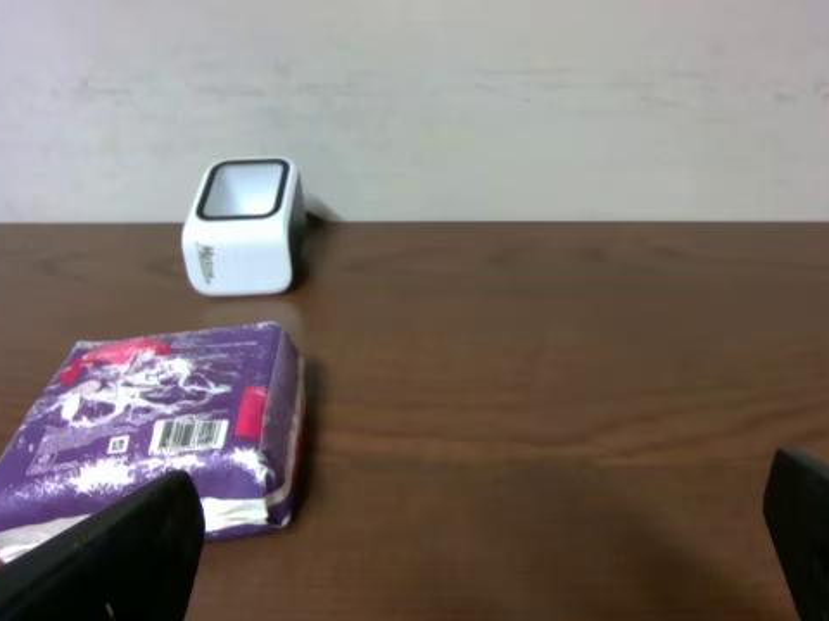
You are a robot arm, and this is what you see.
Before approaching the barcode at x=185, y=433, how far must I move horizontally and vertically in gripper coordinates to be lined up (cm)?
It's 13.2 centimetres left and 8.8 centimetres down.
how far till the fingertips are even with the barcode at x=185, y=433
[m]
The barcode at x=185, y=433 is 0.137 metres ahead.
